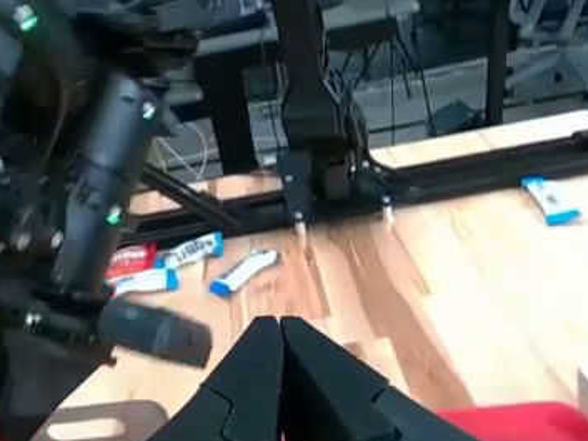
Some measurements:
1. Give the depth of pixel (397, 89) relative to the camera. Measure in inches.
In this image, the depth of pixel (397, 89) is roughly 140 in.
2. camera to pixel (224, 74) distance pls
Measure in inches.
Measured from the camera, pixel (224, 74) is 41 in away.
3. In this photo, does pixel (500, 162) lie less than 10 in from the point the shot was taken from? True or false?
false
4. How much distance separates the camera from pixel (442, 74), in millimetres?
From the lens, pixel (442, 74) is about 3672 mm away.
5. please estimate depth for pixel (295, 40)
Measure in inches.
Pixel (295, 40) has a depth from the camera of 22 in.
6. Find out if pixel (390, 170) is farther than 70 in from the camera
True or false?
false
